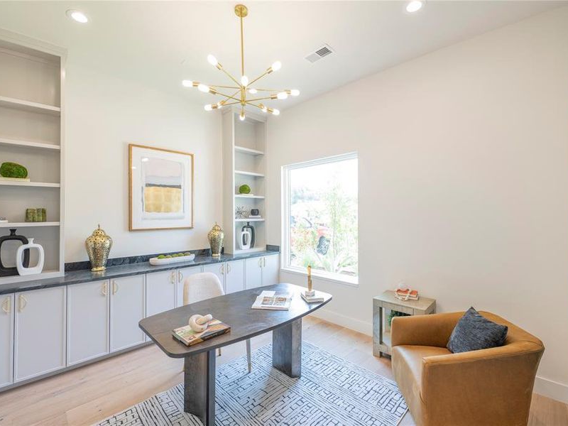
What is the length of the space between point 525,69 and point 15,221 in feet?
15.6

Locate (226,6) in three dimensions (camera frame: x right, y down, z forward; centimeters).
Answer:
(-45, -161, 202)

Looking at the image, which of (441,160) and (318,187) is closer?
(441,160)

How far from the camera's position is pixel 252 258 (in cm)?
387

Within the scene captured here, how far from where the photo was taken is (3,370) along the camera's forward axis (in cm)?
208

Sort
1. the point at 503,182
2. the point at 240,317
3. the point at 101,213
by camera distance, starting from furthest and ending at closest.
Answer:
the point at 101,213 > the point at 503,182 > the point at 240,317

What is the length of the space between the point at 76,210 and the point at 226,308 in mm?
2130

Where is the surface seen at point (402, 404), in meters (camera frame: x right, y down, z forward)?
(0.91, 1.47, 2.00)

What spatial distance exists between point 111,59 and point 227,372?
340cm

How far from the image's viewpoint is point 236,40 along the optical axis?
2413 millimetres

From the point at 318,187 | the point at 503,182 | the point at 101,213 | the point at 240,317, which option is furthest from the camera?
the point at 318,187

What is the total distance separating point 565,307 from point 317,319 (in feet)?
8.09

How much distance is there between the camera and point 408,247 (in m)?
2.80

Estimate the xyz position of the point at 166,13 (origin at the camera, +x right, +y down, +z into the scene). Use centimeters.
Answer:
(-96, -163, 210)

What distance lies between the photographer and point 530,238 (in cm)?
213

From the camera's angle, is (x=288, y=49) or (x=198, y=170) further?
(x=198, y=170)

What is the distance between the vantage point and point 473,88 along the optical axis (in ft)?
7.84

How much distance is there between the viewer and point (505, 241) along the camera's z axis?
88.0 inches

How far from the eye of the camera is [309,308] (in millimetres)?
2080

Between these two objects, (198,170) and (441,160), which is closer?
(441,160)

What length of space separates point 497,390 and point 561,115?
2.04 m

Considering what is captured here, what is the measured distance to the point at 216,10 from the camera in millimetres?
2059

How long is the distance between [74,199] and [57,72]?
4.38 ft
